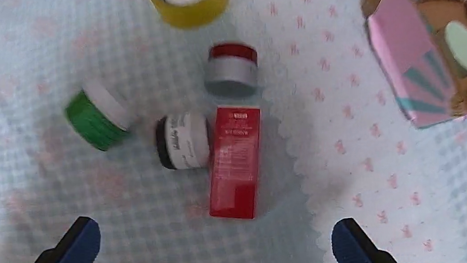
### For my lab report, what is the width of the red carton?
(a) 68 mm (b) 42 mm (c) 111 mm
b

### Tell me: the yellow tape roll or the red carton, which is nearer the camera?
(a) the yellow tape roll (b) the red carton
b

### How big is the red carton along its longest side?
(a) 103 mm (b) 60 mm
a

